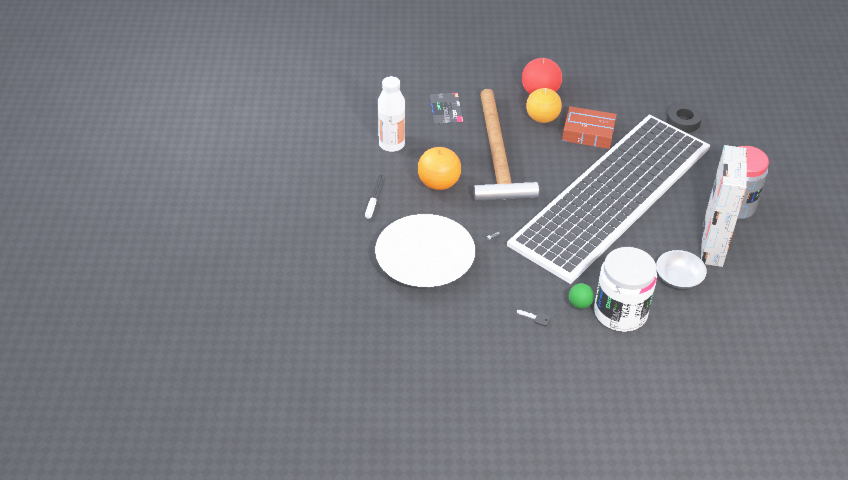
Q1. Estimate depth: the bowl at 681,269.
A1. 1.86 metres

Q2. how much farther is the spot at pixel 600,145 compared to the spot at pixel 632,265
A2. 0.35 metres

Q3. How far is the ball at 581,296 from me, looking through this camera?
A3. 1.77 metres

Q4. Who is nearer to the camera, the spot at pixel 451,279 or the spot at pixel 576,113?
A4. the spot at pixel 451,279

